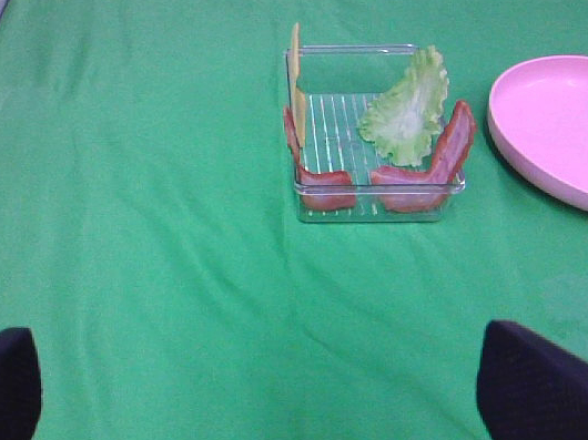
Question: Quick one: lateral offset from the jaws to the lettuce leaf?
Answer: 146 millimetres right.

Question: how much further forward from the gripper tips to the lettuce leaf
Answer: About 417 millimetres.

